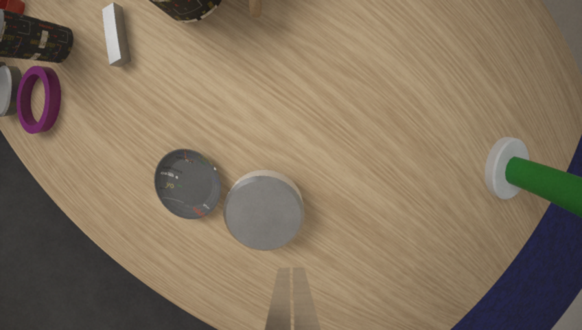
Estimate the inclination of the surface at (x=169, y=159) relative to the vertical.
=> 46 deg.
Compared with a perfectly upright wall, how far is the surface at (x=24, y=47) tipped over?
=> 0 deg.
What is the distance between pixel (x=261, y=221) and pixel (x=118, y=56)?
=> 9.7 inches.
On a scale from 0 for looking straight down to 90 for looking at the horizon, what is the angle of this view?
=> 12 deg.
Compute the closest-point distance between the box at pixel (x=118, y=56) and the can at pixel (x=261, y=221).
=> 7.7 inches.
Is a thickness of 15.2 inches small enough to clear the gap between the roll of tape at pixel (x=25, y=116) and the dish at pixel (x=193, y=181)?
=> No.
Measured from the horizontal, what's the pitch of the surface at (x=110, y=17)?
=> 1 deg.
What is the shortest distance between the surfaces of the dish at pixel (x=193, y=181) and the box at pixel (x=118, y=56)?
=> 4.9 inches.
